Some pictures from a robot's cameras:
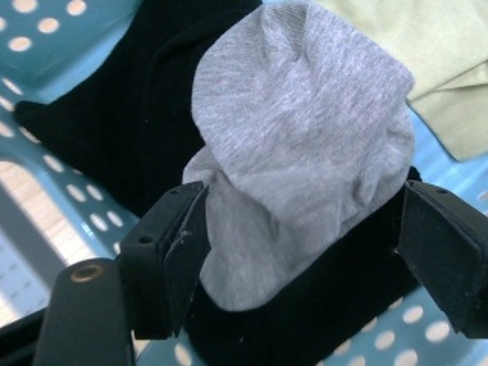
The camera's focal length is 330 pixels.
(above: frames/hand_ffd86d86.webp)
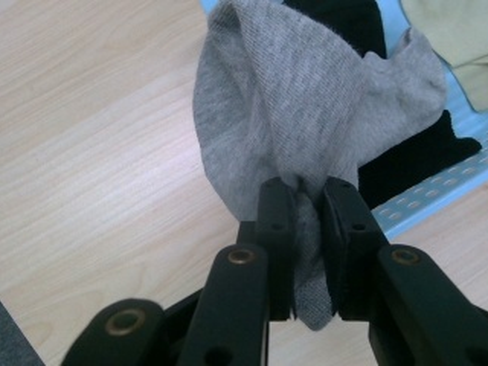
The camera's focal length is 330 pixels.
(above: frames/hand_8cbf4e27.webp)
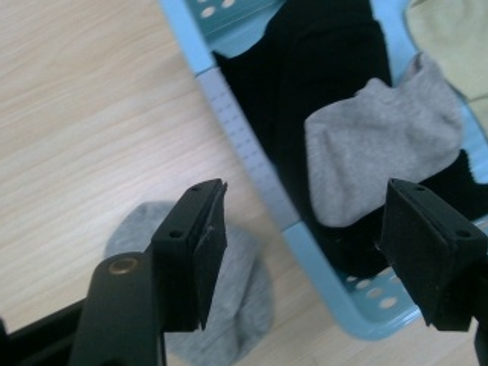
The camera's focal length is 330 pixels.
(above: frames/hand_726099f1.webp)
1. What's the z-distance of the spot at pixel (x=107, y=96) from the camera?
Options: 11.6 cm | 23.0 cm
23.0 cm
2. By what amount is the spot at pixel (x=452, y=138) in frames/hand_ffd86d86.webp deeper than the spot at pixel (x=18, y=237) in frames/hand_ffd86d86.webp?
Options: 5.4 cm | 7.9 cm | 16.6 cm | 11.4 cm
7.9 cm
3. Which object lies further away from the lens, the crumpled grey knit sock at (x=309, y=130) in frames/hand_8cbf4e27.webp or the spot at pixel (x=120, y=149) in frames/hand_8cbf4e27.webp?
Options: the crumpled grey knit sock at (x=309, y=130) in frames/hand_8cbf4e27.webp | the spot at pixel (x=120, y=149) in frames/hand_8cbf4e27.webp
the spot at pixel (x=120, y=149) in frames/hand_8cbf4e27.webp
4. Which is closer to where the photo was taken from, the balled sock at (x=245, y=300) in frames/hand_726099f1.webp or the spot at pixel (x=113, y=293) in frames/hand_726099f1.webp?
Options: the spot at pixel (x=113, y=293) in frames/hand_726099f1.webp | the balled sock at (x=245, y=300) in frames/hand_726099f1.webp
the spot at pixel (x=113, y=293) in frames/hand_726099f1.webp
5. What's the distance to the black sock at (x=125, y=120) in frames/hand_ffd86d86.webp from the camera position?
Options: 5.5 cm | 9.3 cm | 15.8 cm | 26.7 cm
15.8 cm
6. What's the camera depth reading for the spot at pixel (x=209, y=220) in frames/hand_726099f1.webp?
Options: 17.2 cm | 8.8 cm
8.8 cm
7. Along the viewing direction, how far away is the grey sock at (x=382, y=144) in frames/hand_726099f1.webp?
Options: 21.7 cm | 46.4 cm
21.7 cm
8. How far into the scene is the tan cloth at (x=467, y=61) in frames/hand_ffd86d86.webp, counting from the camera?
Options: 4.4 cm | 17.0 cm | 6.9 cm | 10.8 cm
17.0 cm
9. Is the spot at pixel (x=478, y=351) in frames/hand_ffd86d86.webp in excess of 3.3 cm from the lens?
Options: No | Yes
Yes
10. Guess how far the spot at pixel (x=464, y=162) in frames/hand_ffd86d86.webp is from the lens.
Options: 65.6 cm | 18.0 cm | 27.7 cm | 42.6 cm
18.0 cm
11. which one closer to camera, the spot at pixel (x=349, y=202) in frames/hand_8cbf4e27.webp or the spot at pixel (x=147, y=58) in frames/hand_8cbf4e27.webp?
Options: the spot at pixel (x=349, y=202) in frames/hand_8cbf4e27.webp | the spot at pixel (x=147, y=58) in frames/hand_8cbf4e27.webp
the spot at pixel (x=349, y=202) in frames/hand_8cbf4e27.webp
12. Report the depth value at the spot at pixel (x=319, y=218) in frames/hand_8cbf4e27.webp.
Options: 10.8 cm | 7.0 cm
10.8 cm
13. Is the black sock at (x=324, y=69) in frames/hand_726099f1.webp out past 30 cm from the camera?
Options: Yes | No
No
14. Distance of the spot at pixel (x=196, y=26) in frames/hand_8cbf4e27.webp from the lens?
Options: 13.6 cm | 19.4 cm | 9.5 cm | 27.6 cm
27.6 cm
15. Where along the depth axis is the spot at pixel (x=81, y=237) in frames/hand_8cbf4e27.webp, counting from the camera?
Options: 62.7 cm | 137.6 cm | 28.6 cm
28.6 cm
